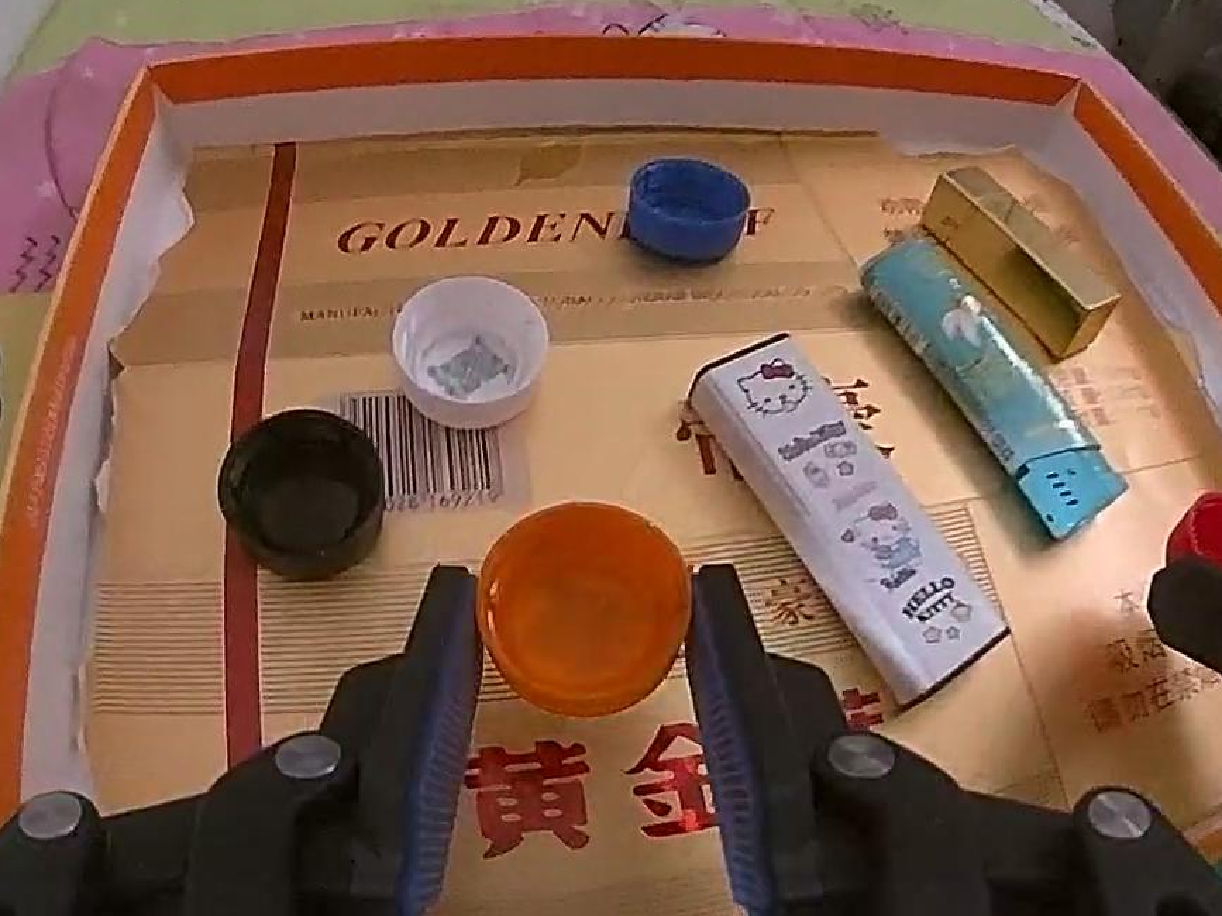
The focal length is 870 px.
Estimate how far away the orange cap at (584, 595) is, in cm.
12.5
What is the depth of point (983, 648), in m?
0.143
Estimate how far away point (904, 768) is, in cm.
7.5
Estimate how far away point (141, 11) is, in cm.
28.9
